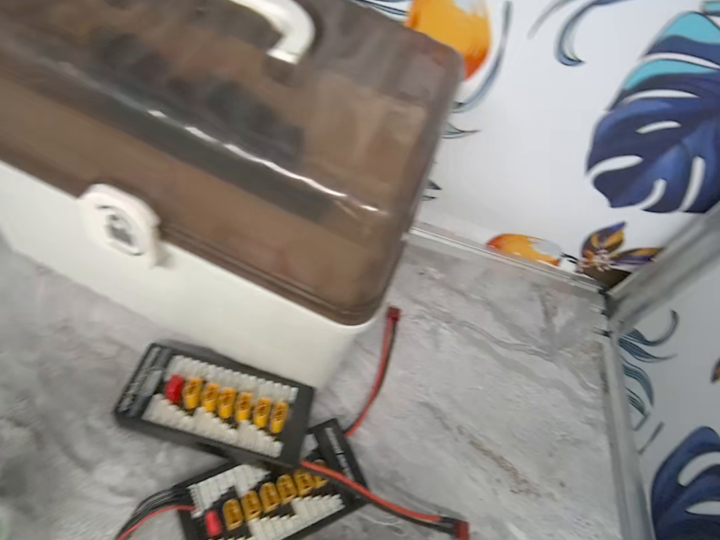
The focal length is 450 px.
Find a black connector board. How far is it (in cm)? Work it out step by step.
Pixel: (203, 401)
Edges: (130, 379), (305, 430)
Span in the image = sqrt((305 - 130)^2 + (430 - 379)^2) = 182 px
True span: about 13.9 cm
Depth = focal length * true span / span in the image = 450 * 13.9 / 182 = 34.4 cm
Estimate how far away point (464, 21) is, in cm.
37.9
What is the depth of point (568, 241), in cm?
52.8
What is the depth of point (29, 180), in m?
0.290
